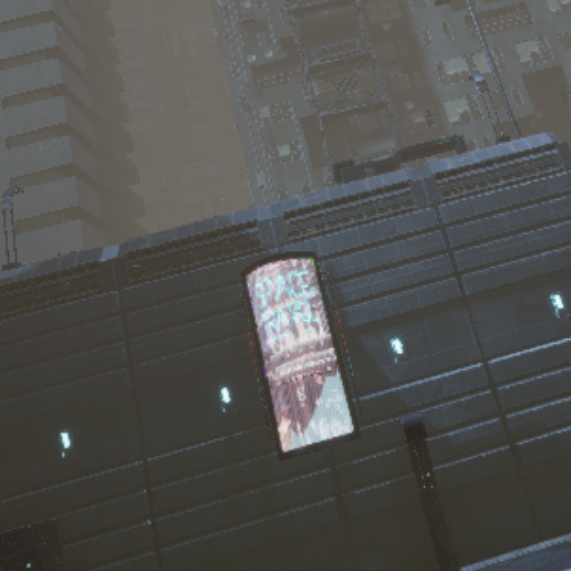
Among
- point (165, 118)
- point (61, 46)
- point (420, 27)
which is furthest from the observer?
point (165, 118)

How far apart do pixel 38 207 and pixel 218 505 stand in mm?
26687

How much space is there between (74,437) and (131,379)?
2.58m

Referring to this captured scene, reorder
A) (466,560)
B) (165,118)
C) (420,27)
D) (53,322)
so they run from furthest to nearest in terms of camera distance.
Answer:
(165,118), (420,27), (53,322), (466,560)

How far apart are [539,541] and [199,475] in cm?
1138

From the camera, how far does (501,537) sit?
1944 cm

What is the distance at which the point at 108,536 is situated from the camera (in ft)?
71.0

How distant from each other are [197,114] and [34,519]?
6206cm

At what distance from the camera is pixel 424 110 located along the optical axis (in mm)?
38083

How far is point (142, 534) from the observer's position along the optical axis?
21455 mm

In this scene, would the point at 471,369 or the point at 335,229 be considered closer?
the point at 471,369

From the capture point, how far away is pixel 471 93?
37.7 metres

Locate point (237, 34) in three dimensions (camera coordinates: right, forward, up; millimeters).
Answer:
(-3040, 41134, 17169)

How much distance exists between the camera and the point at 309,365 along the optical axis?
22.0m

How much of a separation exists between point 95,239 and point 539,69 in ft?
103

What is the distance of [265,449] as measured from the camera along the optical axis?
21277 mm

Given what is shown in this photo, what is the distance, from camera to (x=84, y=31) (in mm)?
49482

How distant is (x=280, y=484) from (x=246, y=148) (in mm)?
27426

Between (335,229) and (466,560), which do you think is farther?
(335,229)

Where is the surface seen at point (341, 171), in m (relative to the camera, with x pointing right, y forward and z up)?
(2.54, 25.85, 5.02)

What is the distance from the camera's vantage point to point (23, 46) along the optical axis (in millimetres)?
44036

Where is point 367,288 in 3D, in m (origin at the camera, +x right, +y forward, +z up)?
(3.09, 21.77, -0.04)

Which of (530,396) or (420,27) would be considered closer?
(530,396)
